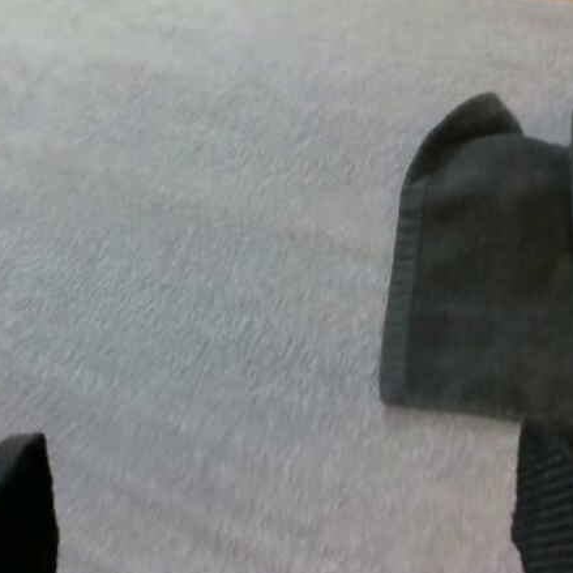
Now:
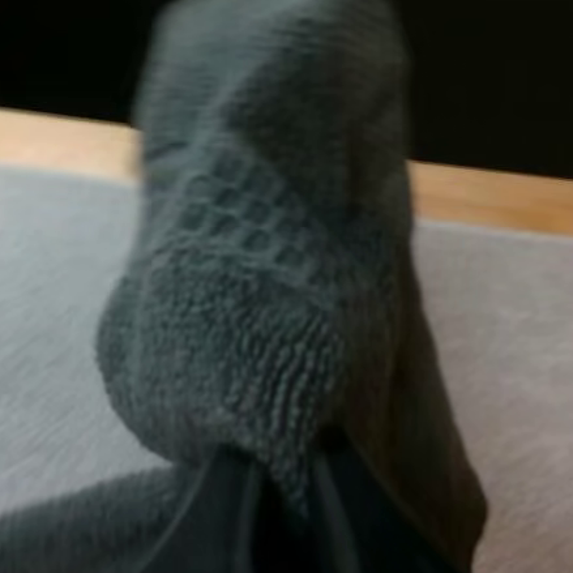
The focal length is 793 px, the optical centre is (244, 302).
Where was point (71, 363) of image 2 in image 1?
[254, 114]
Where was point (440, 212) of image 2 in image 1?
out of view
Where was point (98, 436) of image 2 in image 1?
[271, 161]
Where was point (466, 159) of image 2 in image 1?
out of view
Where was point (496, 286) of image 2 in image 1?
out of view
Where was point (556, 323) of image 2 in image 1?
out of view
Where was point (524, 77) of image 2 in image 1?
out of view
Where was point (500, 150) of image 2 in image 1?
out of view
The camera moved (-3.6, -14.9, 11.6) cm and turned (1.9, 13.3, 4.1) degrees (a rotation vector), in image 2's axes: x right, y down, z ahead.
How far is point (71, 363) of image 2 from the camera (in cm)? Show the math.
Same point in image 1: (254, 114)
Lens distortion: small
With the camera's turn undone = (254, 114) rotated by (-1.9, -13.3, -4.1) degrees = (55, 144)
Parallax in y = 144 − 363 = -219 px
Pixels from centre = 144 − 302 = -158 px
Depth = (focal length × move down − pixels from centre × move ahead) / parallax = (793 × (-14.9) − (-158) × 11.6) / (-219) = (-11815.7 − (-1832.8)) / (-219) = -9982.9 / (-219) = 45.6 cm
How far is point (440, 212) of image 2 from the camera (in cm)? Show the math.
Same point in image 1: out of view, so can't triangulate
Estimated depth ≈ 51.1 cm
